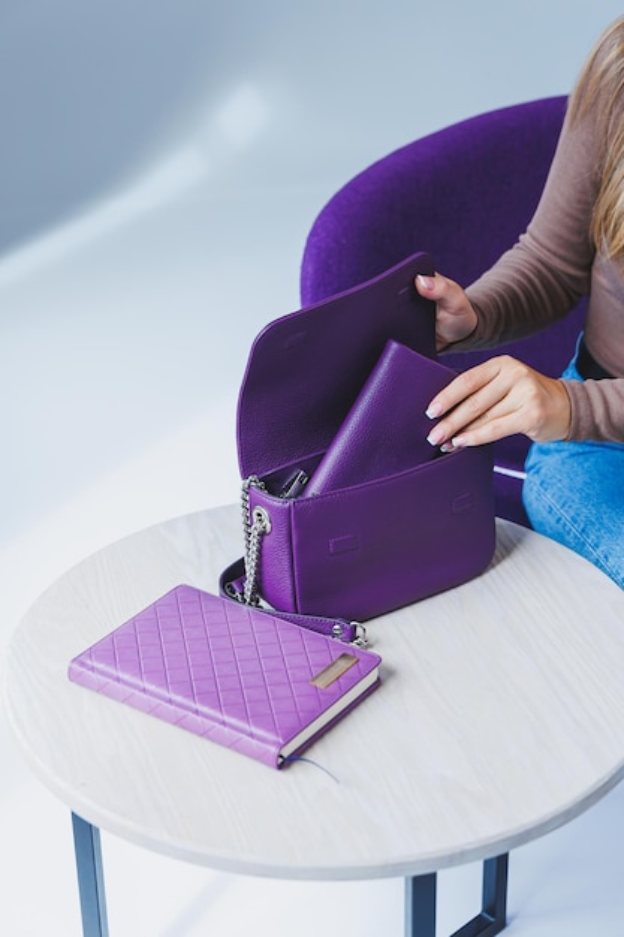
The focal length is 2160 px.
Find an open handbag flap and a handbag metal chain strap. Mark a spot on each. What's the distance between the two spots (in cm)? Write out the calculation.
Open handbag flap: pixel (325, 364), depth: about 171.8 cm
Handbag metal chain strap: pixel (253, 539), depth: about 170.6 cm
Gap across the image: about 15.0 cm
Depth gap = 171.8 - 170.6 = 1.2 cm
Distance = sqrt(gap across the image^2 + depth gap^2) = sqrt(15.0^2 + 1.2^2) = 15.0 cm
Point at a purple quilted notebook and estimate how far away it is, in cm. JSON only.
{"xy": [228, 672], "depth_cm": 164.3}
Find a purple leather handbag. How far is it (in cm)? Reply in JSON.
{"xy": [376, 509], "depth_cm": 169.9}
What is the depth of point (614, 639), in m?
1.714
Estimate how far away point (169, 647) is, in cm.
167.4
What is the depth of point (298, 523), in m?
1.674
